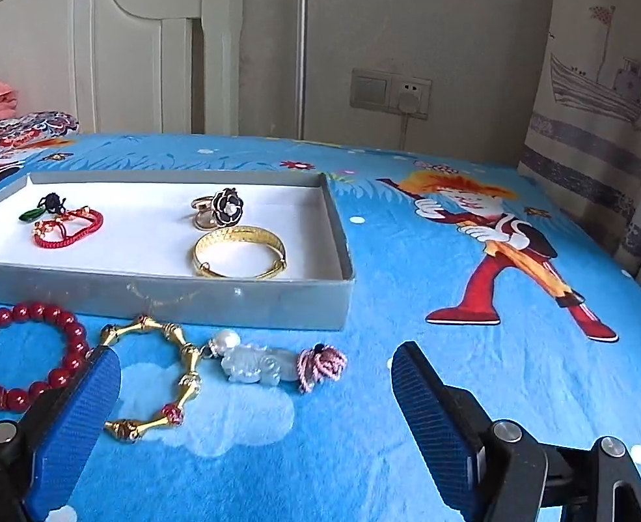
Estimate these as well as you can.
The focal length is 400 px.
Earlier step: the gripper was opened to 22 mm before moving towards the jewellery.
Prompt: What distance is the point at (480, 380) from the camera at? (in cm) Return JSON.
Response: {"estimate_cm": 19.2}

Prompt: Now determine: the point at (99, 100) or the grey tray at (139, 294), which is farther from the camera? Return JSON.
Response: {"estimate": "point at (99, 100)"}

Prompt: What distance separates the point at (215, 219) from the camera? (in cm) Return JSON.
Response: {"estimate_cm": 29.4}

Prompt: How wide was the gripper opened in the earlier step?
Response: The gripper was opened to 22 mm.

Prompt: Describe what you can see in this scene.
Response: Several pieces of jewellery are on a blue cartoon-print cloth, some inside a shallow grey box with a white inside and some beside it. Two blue-padded gripper fingers reach in from the bottom of the view. Behind the cloth are a wall with a switch and socket, a white panelled piece of furniture and a patterned curtain.

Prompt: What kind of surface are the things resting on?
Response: They are resting on a bright blue cloth printed with cartoon pictures.

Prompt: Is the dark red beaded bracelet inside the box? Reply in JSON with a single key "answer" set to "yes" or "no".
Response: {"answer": "no"}

